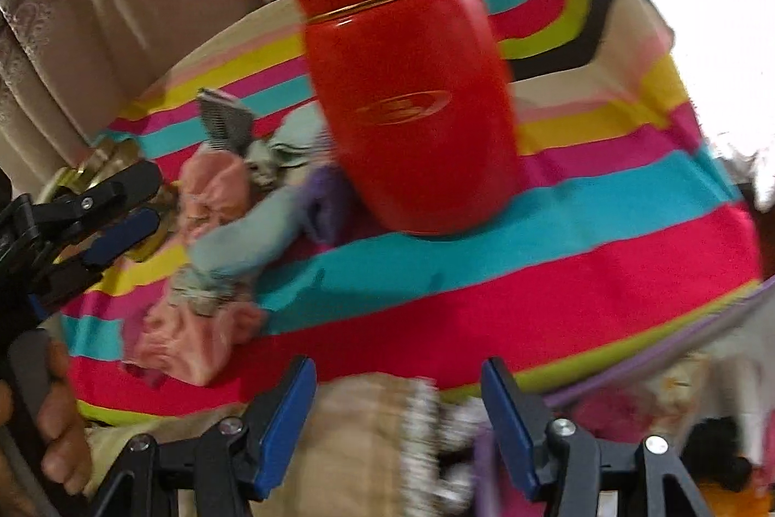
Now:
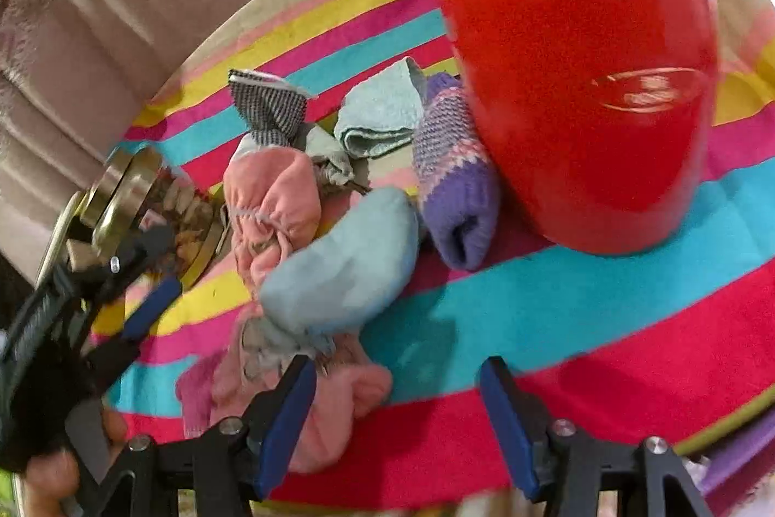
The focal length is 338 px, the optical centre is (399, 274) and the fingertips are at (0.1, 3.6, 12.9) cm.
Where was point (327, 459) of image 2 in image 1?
[211, 371]
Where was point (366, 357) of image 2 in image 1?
[252, 299]
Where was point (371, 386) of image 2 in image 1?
[249, 316]
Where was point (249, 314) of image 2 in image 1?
[182, 269]
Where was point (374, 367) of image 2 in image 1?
[256, 303]
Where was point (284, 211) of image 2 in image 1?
[219, 197]
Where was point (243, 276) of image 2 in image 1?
[184, 244]
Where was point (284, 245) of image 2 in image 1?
[215, 222]
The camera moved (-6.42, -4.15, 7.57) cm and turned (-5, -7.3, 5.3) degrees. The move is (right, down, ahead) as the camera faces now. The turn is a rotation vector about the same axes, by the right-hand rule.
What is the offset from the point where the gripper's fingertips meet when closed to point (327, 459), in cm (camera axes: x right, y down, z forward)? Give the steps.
Match in image 1: (211, 371)
Lens distortion: large, but it mostly cancels out here
Corrected for the turn = (211, 371) rotated by (5, 7.3, -5.3) degrees = (275, 349)
Shift in y = 349 - 459 = -110 px
Pixels from centre = 349 - 274 = 75 px
Depth = (focal length * move down - pixels from centre * move ahead) / shift = (338 * (-4.15) - 75 * 7.57) / (-110) = (-1402.7 - 567.75) / (-110) = -1970.45 / (-110) = 17.9 cm
Right of the camera: about -4.4 cm
Down from the camera: about 11.2 cm
From the fingertips = (right, down, depth) - fingertips = (-4.4, 11.2, 17.9) - (0.1, 3.6, 12.9) = (-4.5, 7.6, 5.0) cm
Between the fingers? no
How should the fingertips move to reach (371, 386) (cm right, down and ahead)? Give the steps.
Match in image 1: (249, 316)
Lens distortion: small
Corrected for the turn = (249, 316) rotated by (5, 7.3, -5.3) degrees = (302, 296)
Shift in y = 296 - 386 = -90 px
Pixels from centre = 296 - 274 = 22 px
Depth = (focal length * move down - pixels from centre * move ahead) / shift = (338 * (-4.15) - 22 * 7.57) / (-90) = (-1402.7 - 166.54) / (-90) = -1569.24 / (-90) = 17.4 cm
Right of the camera: about -1.5 cm
Down from the camera: about 6.0 cm
From the fingertips = (right, down, depth) - fingertips = (-1.5, 6.0, 17.4) - (0.1, 3.6, 12.9) = (-1.6, 2.4, 4.5) cm
Between the fingers? no
